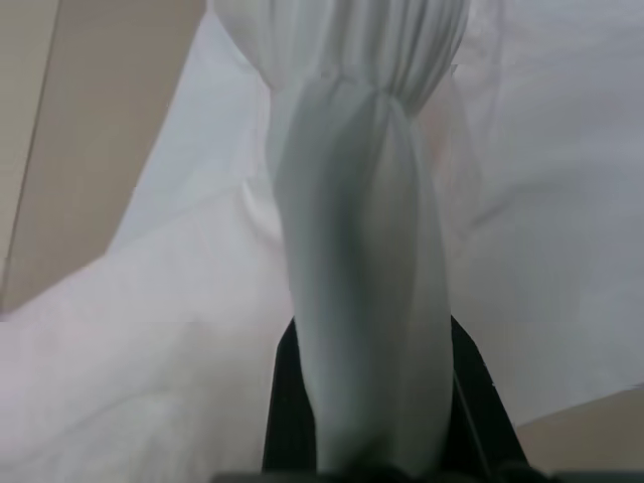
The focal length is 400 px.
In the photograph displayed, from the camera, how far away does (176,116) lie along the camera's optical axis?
0.22 m

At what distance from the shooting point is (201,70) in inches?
8.61

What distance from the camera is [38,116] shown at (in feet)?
0.86

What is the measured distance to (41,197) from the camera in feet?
0.77

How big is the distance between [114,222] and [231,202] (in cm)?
8.0

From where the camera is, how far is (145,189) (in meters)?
0.21

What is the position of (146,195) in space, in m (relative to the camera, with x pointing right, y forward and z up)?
(-0.091, 0.209, 0.025)

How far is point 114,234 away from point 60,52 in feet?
0.55

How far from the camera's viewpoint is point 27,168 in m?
0.25

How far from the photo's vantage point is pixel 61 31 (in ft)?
0.94

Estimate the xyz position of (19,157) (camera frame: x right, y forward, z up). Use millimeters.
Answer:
(-194, 255, 56)

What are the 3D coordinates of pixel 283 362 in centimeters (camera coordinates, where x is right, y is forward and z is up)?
(-0.6, 6.9, -2.1)

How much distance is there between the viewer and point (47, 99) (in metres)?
0.27

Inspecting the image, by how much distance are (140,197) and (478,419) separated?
0.20 metres

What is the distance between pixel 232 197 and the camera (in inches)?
6.63
